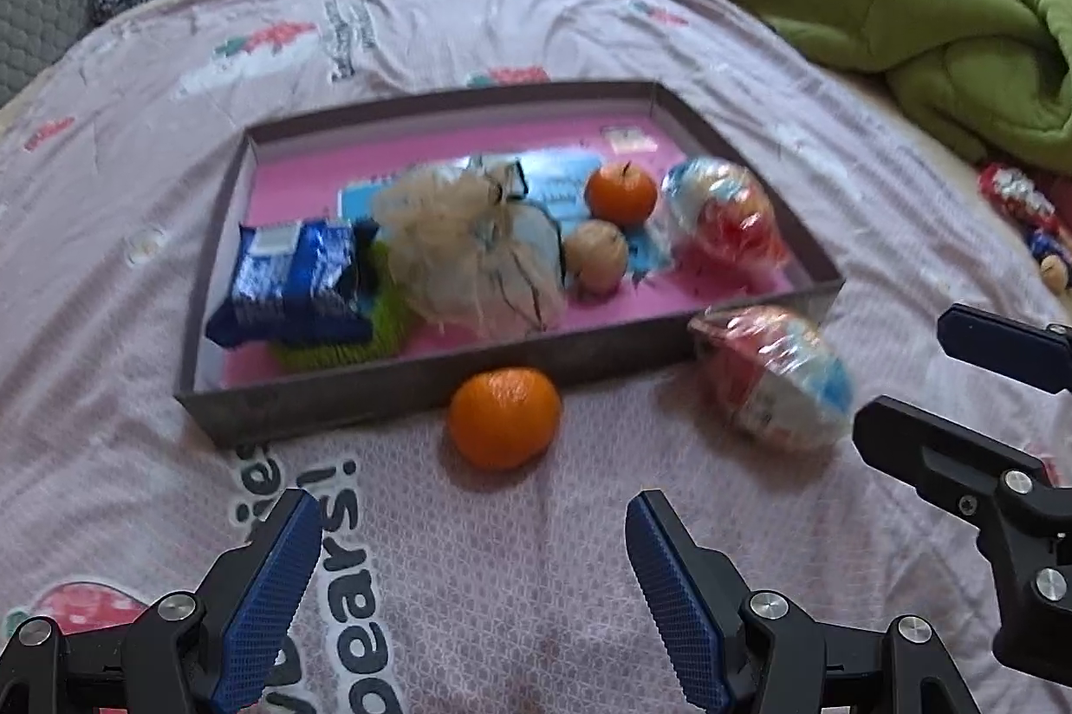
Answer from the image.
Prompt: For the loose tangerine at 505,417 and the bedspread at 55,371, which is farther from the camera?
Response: The bedspread

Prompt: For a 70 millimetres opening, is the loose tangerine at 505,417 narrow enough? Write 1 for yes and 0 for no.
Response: 1

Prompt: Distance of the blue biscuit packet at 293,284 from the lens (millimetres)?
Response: 198 millimetres

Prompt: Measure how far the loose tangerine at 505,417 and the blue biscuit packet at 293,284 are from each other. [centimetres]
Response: 9.6 centimetres

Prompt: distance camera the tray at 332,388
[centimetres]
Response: 19.2 centimetres

